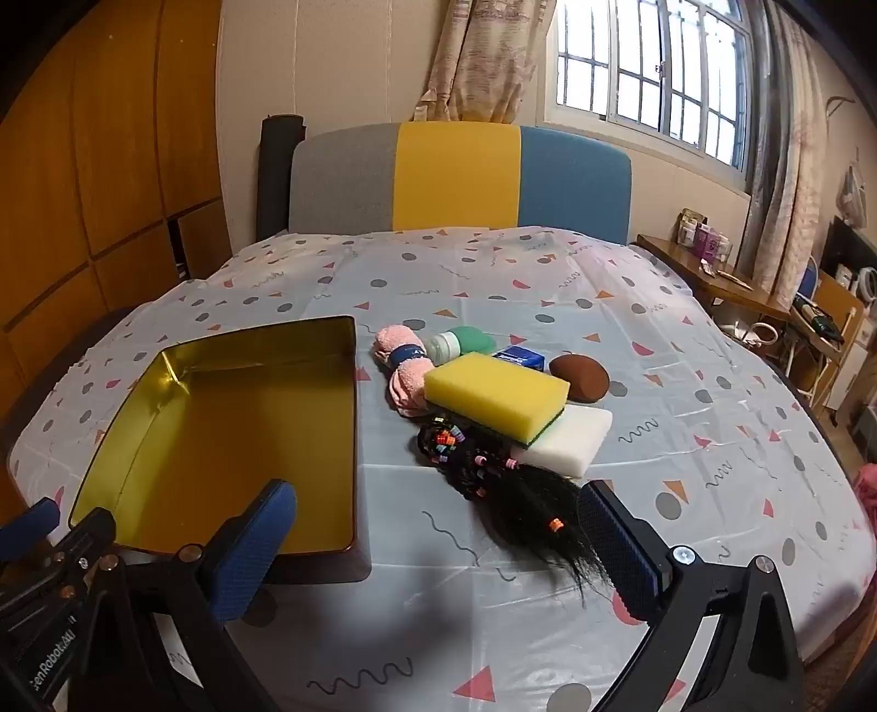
- How far does the white sponge at (568, 446) lie from the point of view of this shot?
A) 135 mm
B) 227 mm
- B
- How far does the cloth at (711, 453) lie from the point of view of this shot?
A) 286 mm
B) 132 mm
C) 90 mm
D) 195 mm
- A
- How far does the yellow sponge at (513, 398) lie from the point of view of this shot?
A) 240 mm
B) 480 mm
- A
- How far does the gold box lie from the point of view of this shot?
A) 172 mm
B) 50 mm
C) 93 mm
D) 316 mm
- D
- Longest side of the yellow sponge at (513, 398) — how long?
A) 198 mm
B) 106 mm
C) 56 mm
D) 371 mm
- B
